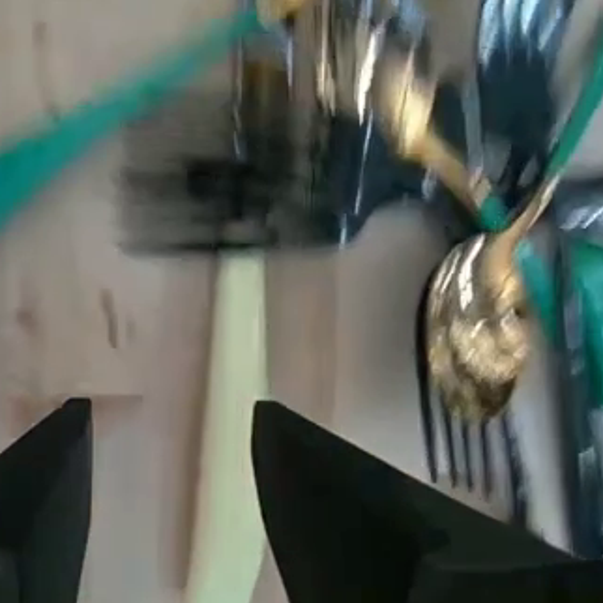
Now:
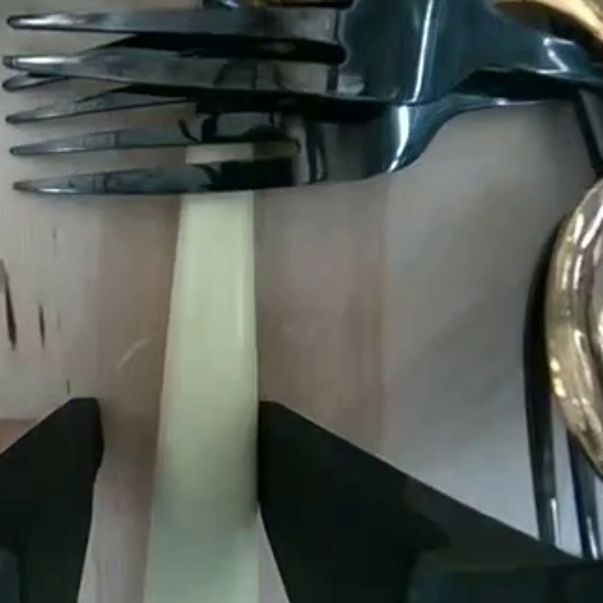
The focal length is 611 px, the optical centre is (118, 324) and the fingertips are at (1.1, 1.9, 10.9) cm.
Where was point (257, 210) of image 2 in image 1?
[266, 263]
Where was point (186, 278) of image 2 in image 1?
[223, 306]
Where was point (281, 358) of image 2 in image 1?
[275, 354]
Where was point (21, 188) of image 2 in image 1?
[119, 243]
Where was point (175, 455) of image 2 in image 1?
[215, 424]
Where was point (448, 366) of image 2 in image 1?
[371, 358]
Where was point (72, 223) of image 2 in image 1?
[151, 266]
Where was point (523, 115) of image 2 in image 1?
[414, 216]
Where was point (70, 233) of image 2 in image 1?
[150, 272]
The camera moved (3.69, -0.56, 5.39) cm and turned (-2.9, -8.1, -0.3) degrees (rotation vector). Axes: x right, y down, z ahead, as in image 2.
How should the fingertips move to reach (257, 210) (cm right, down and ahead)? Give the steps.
Same point in image 1: (266, 263)
Lens distortion: small
Corrected for the turn = (266, 263) rotated by (2.9, 8.1, 0.3) degrees = (363, 229)
Shift in x = 363 - 257 = 106 px
Pixels from centre = 363 - 118 = 245 px
Depth = (focal length · move right - pixels from centre · move ahead) / shift = (611 · 3.69 - 245 · 5.39) / 106 = (2254.59 - 1320.55) / 106 = 934.04 / 106 = 8.8 cm
Right of the camera = (x - centre x) · depth / focal length = (257 - 118) · 8.8 / 611 = 2.0 cm
Down from the camera = (y - centre y) · depth / focal length = (210 - 324) · 8.8 / 611 = -1.6 cm
Offset = (right, down, depth) - fingertips = (2.0, -1.6, 8.8) - (1.1, 1.9, 10.9) = (0.9, -3.5, -2.1) cm
Is that point where the fingertips would close? no
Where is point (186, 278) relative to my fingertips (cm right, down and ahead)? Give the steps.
Same point in image 1: (223, 306)
Lens distortion: small
Corrected for the turn = (223, 306) rotated by (2.9, 8.1, 0.3) degrees = (315, 275)
Shift in x = 315 - 186 = 129 px
Pixels from centre = 315 - 118 = 197 px
Depth = (focal length · move right - pixels from centre · move ahead) / shift = (611 · 3.69 - 197 · 5.39) / 129 = (2254.59 - 1061.83) / 129 = 1192.76 / 129 = 9.2 cm
Right of the camera = (x - centre x) · depth / focal length = (186 - 118) · 9.2 / 611 = 1.0 cm
Down from the camera = (y - centre y) · depth / focal length = (278 - 324) · 9.2 / 611 = -0.7 cm
Offset = (right, down, depth) - fingertips = (1.0, -0.7, 9.2) - (1.1, 1.9, 10.9) = (-0.1, -2.6, -1.7) cm
Is that point where the fingertips would close? no
